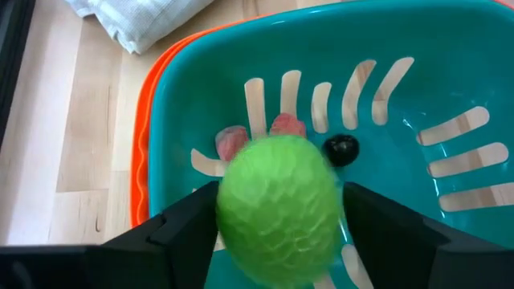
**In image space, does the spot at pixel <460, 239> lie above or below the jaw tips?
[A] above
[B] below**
[B] below

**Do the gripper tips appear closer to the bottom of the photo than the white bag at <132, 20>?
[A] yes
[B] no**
[A] yes

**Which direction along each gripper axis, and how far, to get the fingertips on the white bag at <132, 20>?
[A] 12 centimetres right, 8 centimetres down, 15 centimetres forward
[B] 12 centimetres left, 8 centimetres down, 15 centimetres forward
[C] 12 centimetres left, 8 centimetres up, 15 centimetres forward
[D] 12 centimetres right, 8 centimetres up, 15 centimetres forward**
[C] 12 centimetres left, 8 centimetres up, 15 centimetres forward

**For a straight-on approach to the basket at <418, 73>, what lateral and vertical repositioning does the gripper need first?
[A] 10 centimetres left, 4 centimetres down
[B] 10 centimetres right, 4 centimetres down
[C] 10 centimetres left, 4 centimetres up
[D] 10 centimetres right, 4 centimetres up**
[D] 10 centimetres right, 4 centimetres up

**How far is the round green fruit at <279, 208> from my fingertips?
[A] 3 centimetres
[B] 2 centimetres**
[A] 3 centimetres

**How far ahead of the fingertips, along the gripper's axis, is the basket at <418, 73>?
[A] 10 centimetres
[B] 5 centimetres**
[A] 10 centimetres

